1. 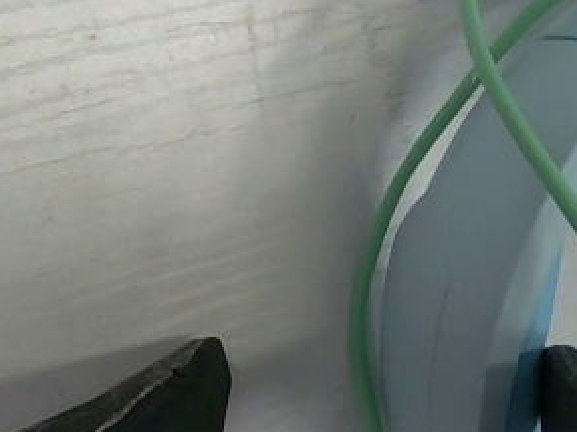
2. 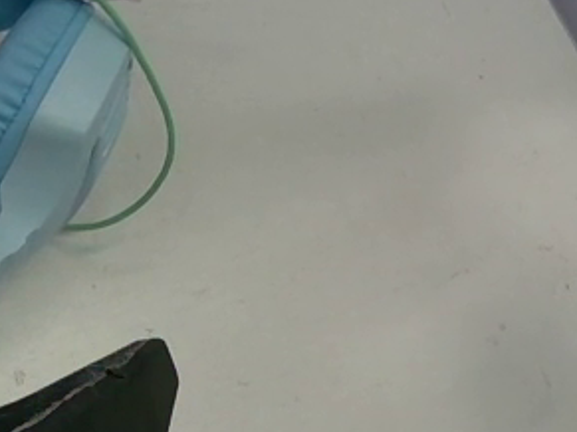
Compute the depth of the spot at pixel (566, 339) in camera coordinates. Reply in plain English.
The image puts the spot at pixel (566, 339) at a depth of 58.2cm.
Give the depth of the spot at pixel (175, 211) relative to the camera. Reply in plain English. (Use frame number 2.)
Looking through the camera, the spot at pixel (175, 211) is about 44.2cm away.
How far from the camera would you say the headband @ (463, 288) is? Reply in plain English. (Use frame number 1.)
From the lens, the headband @ (463, 288) is about 13.1cm away.
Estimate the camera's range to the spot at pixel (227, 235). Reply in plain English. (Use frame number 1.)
The range from the camera to the spot at pixel (227, 235) is 15.6cm.
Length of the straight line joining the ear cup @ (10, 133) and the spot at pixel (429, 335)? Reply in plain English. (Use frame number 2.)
A straight line from the ear cup @ (10, 133) to the spot at pixel (429, 335) would be 29.6cm long.
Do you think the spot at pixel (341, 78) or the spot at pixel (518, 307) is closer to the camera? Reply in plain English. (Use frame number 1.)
In the depth comparison of the spot at pixel (341, 78) and the spot at pixel (518, 307), the closer one is the spot at pixel (518, 307).
